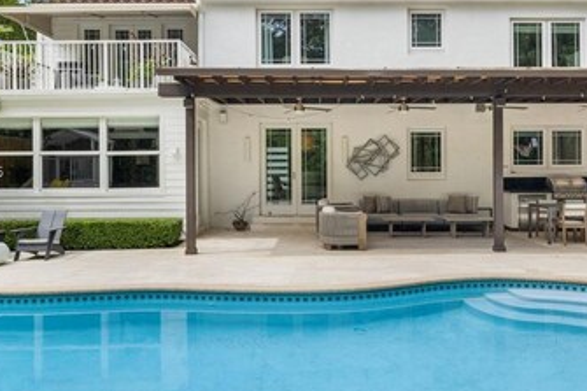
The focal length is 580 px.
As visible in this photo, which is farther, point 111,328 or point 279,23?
point 279,23

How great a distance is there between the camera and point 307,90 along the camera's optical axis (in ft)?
39.1

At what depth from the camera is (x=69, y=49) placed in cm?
1528

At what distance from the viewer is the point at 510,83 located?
1157cm

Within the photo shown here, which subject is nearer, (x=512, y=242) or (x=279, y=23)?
(x=512, y=242)

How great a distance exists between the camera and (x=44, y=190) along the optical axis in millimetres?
14209

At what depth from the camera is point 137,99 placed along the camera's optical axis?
1390cm

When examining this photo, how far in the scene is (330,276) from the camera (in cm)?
933

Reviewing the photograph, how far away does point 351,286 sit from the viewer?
8.43 meters

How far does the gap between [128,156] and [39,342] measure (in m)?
7.20

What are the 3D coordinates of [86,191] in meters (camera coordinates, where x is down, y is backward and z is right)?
(-0.10, -14.10, -4.81)

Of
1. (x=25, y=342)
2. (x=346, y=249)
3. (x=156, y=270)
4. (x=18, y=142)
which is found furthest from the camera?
(x=18, y=142)

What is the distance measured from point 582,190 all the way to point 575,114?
2255mm

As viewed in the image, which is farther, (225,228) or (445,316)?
(225,228)

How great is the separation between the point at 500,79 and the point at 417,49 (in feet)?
14.0

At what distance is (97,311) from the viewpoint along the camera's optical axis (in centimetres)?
857

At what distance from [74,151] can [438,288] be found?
9545 mm

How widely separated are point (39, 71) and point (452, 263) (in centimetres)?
1056

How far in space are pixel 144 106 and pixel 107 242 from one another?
3.28m

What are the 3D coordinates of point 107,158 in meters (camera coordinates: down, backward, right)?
(-0.89, -14.15, -4.36)

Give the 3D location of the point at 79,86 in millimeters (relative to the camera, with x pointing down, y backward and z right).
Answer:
(-2659, -14480, -5145)

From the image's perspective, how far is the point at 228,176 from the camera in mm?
16252

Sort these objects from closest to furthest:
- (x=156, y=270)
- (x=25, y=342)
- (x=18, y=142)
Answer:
(x=25, y=342) < (x=156, y=270) < (x=18, y=142)
